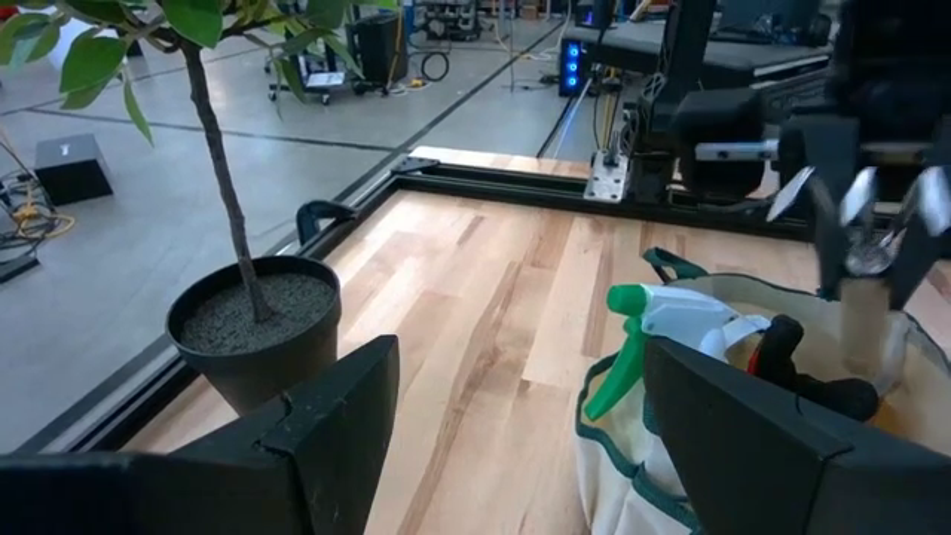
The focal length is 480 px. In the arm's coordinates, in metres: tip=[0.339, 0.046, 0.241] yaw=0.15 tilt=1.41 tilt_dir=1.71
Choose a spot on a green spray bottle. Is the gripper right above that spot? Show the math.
Green spray bottle: pixel (654, 315)
Where the gripper would land: below the picture
Gap right in the picture ≈ 0.073 m
Gap up in the picture ≈ 0.100 m
Picture right, in the arm's axes = (cos(yaw), sin(yaw)) = (cos(0.15), sin(0.15)) = (0.989, 0.149)
Picture up, in the arm's axes = (-sin(yaw), cos(yaw)) = (-0.149, 0.989)
Move = gap right · picture right + gap up · picture up = 0.073 · (0.989, 0.149) + 0.100 · (-0.149, 0.989) = (0.057, 0.110) m
New position = tip + move = (0.339, 0.046) + (0.057, 0.110) = (0.396, 0.156) m
Length of the move = √(0.057² + 0.110²) = 0.124 m
Lined up (within 0.02 m)? 0.124 ≥ 0.02, so no
